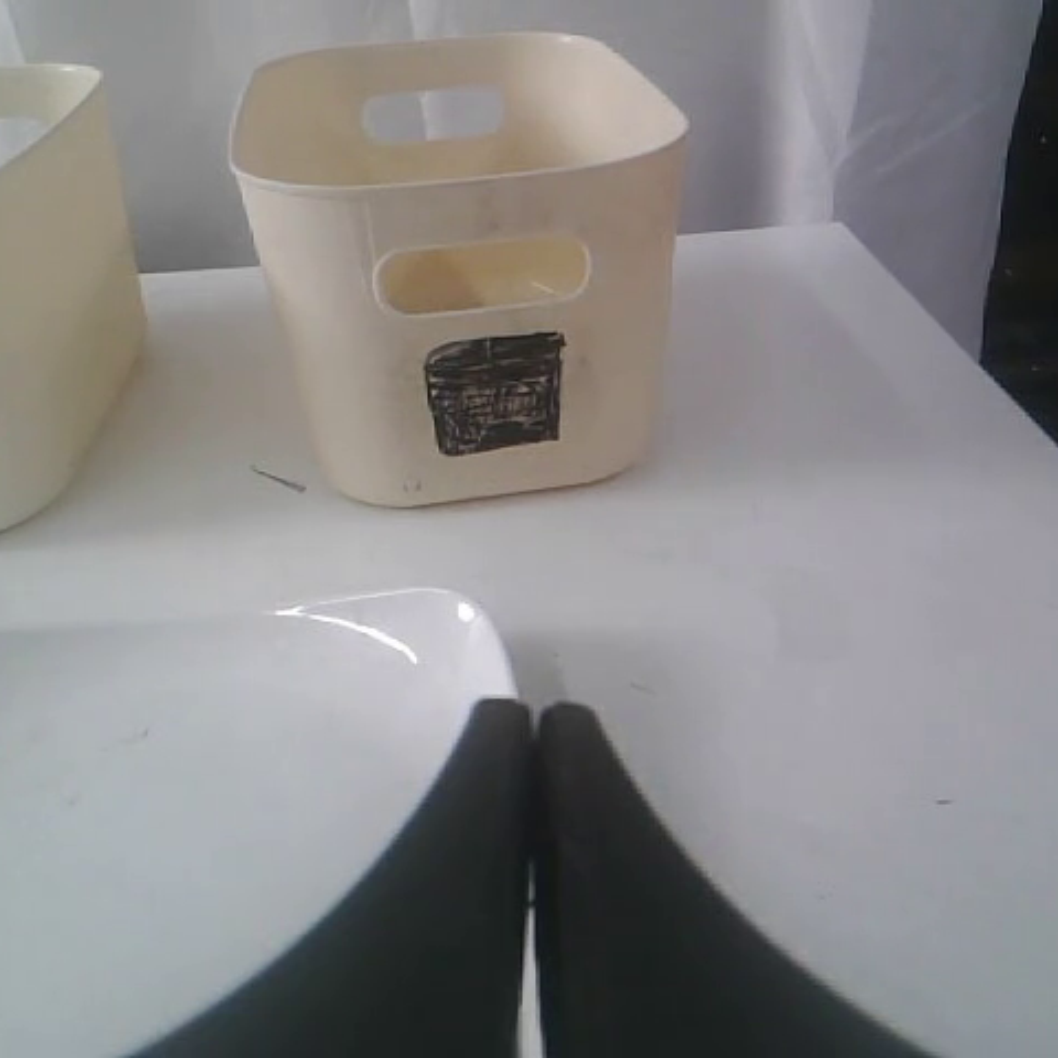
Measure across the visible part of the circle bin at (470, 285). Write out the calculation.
Real size: about 15.1 cm
Edge pixels: (270, 287), (674, 250)
Apparent size = sqrt((674 - 270)^2 + (287 - 250)^2) = 406 px
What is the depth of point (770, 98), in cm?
77.3
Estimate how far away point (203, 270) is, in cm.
71.5
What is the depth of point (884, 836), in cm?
30.9
